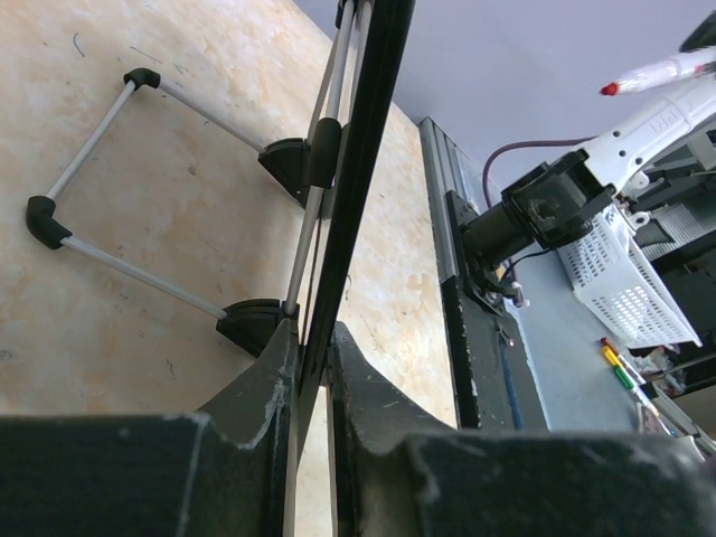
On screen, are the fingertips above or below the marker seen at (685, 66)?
Below.
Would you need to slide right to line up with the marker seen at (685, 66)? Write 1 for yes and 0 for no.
1
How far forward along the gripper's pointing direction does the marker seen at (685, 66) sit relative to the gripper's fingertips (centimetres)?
Roughly 8.2 centimetres.
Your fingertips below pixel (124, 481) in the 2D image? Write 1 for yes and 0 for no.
0.
